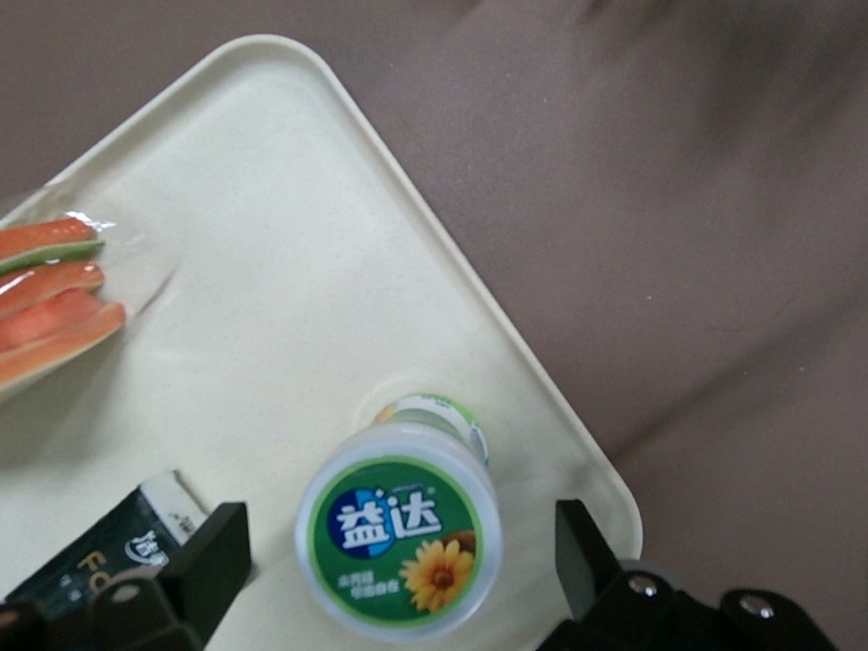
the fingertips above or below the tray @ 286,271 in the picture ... Below
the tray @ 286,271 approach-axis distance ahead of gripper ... 0.07m
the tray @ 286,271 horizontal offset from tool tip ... Left 0.05m
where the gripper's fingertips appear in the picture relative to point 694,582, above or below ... Above
